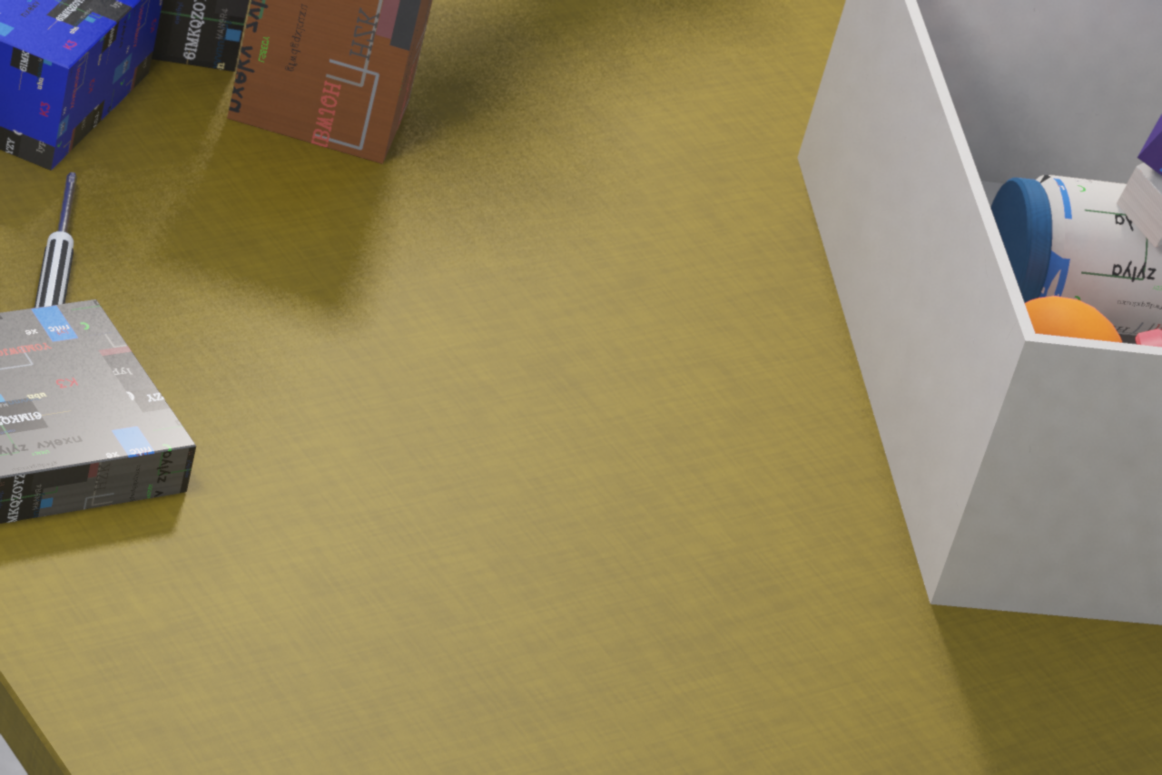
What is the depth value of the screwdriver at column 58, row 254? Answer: Approx. 2.09 m.
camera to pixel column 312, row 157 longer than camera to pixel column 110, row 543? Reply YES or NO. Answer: YES.
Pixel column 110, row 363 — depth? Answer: Approx. 2.00 m.
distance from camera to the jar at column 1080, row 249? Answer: Approx. 2.21 m.
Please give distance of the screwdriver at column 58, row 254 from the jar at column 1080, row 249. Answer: Approx. 0.56 m.
